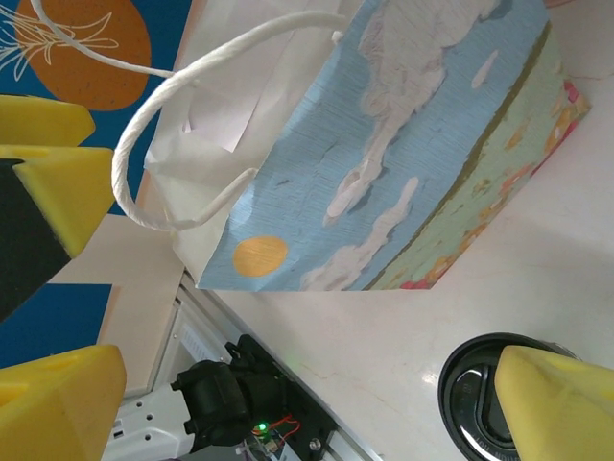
camera-to-surface at (337, 147) distance = 18 cm
Euclidean distance the surface at (398, 292) to the surface at (162, 404) = 27 cm
the surface at (398, 292) depth (from camera) = 41 cm
line length the surface at (88, 396) to the surface at (388, 182) = 17 cm
camera range to the surface at (388, 182) = 21 cm
